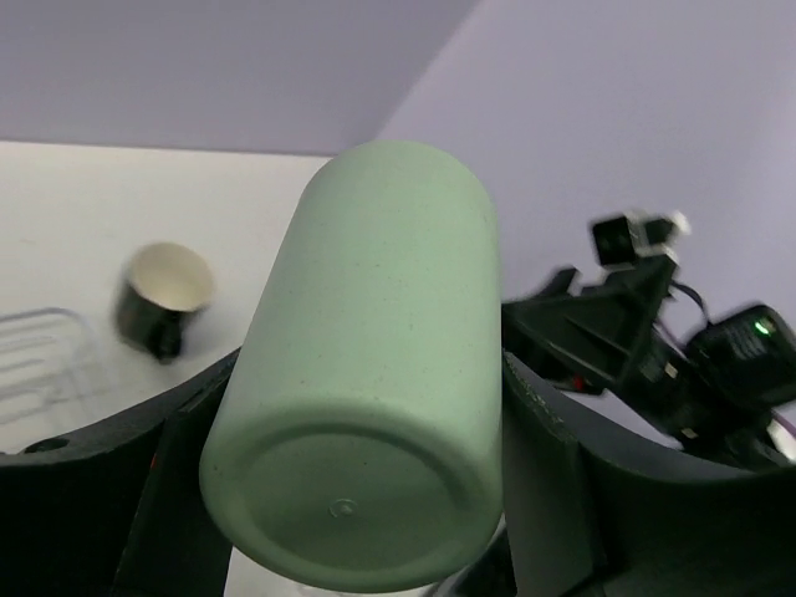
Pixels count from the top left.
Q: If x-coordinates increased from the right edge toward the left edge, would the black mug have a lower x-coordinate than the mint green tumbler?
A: No.
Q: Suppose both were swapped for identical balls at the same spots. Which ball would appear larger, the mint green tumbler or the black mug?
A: The mint green tumbler.
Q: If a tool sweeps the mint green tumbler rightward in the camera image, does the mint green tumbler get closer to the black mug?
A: No.
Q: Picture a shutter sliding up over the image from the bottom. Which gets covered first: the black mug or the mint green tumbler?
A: The mint green tumbler.
